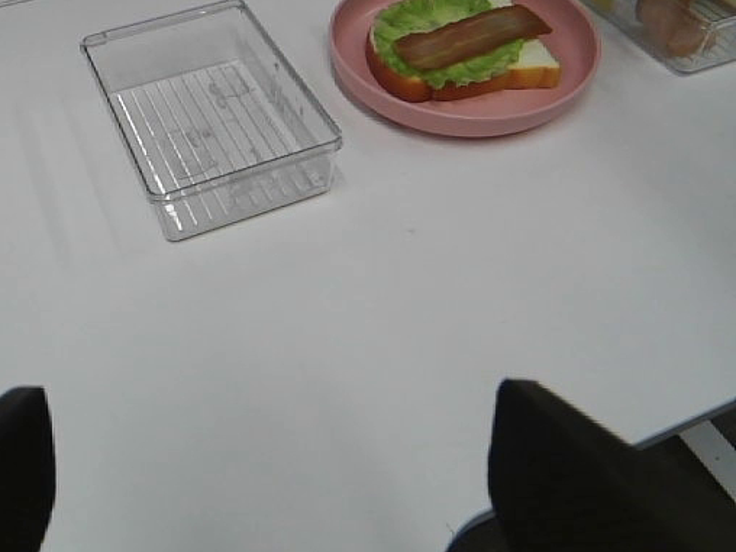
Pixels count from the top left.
| approx. length of the bacon strip at x=473, y=36 | 118 mm |
| the bacon strip at x=473, y=36 range from camera | 557 mm |
